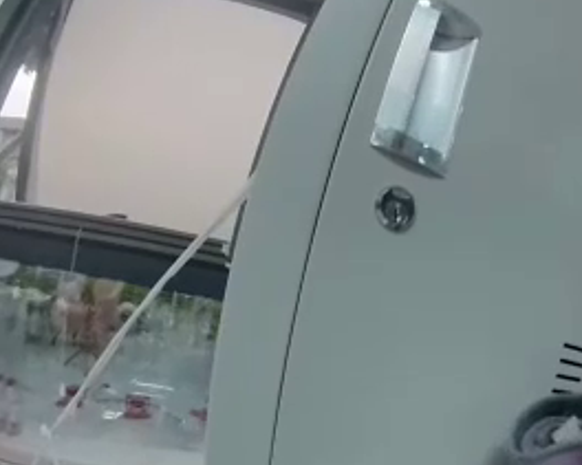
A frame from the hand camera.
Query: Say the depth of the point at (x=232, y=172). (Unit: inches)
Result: approximately 41.6 inches
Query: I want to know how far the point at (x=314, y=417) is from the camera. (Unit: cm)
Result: approximately 13.7 centimetres
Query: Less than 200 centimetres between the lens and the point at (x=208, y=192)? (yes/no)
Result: yes
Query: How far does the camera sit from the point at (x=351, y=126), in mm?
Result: approximately 159 millimetres
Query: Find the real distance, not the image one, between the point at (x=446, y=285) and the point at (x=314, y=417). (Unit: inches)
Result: approximately 3.6 inches
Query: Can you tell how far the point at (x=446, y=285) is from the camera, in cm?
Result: approximately 15.2 centimetres
